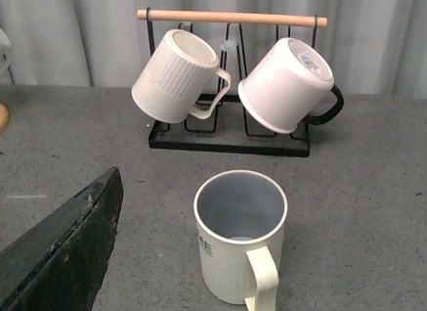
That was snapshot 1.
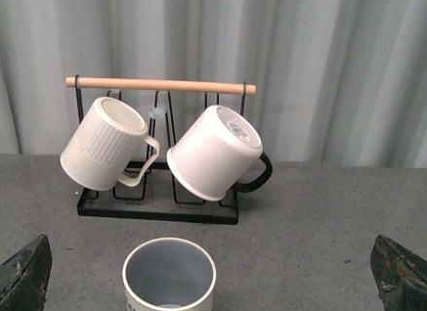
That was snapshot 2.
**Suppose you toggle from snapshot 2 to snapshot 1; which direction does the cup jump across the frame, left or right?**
right

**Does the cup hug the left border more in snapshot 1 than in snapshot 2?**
no

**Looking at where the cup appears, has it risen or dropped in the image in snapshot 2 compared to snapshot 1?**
dropped

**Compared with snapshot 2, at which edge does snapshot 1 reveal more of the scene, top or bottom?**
bottom

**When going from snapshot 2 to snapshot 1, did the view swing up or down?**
down

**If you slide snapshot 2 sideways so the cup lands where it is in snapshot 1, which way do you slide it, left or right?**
right

